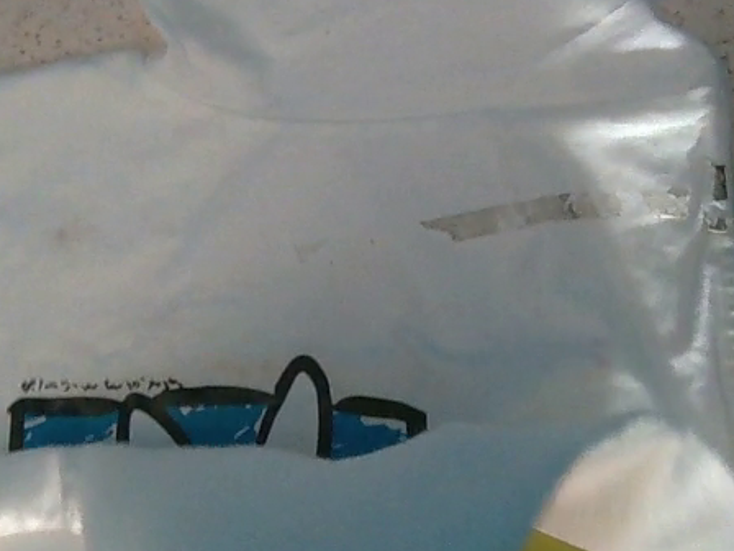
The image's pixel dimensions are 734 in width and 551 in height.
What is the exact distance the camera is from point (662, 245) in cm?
22.9

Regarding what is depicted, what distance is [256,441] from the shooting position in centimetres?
26.3

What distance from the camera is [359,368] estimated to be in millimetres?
254

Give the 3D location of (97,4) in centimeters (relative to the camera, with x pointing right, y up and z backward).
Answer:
(-11.5, 11.6, -28.6)

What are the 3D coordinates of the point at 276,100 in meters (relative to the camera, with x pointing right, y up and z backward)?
(-0.036, 0.071, -0.266)

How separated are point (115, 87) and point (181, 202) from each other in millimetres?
58

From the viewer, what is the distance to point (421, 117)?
9.89 inches

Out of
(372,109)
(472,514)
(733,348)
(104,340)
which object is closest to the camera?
(472,514)

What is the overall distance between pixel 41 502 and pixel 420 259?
0.183 m

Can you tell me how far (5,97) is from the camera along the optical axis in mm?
296

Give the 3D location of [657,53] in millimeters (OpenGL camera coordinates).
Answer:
(107, 82, -231)

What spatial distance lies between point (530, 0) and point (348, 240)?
115 millimetres

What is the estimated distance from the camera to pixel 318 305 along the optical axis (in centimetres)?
25.9

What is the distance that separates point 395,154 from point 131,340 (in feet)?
0.446

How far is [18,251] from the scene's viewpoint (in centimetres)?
29.2

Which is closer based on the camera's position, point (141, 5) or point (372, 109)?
point (372, 109)

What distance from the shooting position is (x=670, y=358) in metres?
0.227

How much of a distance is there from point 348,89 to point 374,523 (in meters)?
0.207

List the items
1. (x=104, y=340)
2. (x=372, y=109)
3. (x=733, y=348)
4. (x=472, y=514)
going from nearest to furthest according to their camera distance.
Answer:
(x=472, y=514), (x=733, y=348), (x=372, y=109), (x=104, y=340)

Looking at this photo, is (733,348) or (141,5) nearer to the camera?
(733,348)

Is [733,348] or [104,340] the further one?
[104,340]

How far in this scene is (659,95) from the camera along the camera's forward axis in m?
0.230

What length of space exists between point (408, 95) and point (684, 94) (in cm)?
10.3
